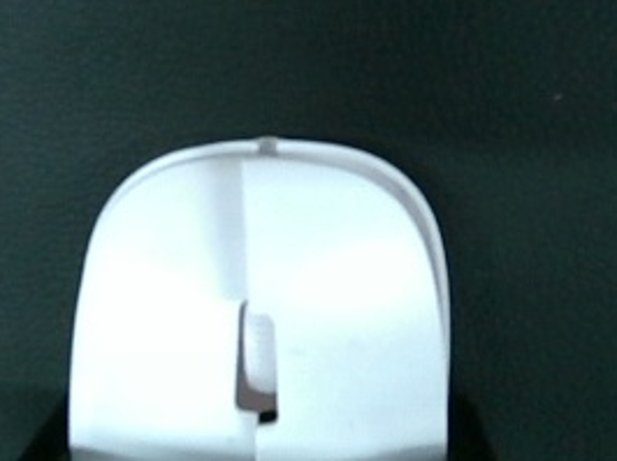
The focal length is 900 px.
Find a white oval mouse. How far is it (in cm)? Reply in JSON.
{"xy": [260, 364], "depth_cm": 13.0}
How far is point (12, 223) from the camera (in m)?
0.146
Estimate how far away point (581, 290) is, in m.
0.146
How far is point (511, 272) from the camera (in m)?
0.146
